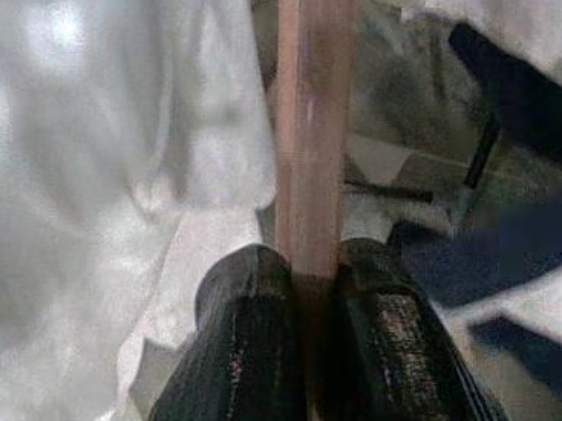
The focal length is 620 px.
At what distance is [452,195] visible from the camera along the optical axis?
2.961ft

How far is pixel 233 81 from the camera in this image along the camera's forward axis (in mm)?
409

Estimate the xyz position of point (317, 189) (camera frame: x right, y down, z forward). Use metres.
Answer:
(0.005, -0.003, 0.078)

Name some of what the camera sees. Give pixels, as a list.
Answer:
- pink hanger [316,62]

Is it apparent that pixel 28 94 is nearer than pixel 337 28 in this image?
No

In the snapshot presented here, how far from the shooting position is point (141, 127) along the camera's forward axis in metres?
0.354

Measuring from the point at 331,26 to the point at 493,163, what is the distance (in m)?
0.931

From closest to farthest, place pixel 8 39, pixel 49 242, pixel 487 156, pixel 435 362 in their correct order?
pixel 435 362
pixel 8 39
pixel 49 242
pixel 487 156

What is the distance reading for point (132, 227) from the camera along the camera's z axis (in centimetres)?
42.1

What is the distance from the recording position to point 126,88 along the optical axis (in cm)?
32.9

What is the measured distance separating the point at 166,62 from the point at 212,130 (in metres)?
0.086

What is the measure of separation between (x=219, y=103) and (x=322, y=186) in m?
0.340

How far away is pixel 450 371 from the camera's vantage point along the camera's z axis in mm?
65

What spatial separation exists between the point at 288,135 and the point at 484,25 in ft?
0.950

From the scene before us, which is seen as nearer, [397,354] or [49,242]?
[397,354]

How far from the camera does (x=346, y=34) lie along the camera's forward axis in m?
0.072

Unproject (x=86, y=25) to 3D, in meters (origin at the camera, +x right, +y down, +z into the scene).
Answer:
(-0.093, -0.089, 0.291)

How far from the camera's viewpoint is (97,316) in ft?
1.672
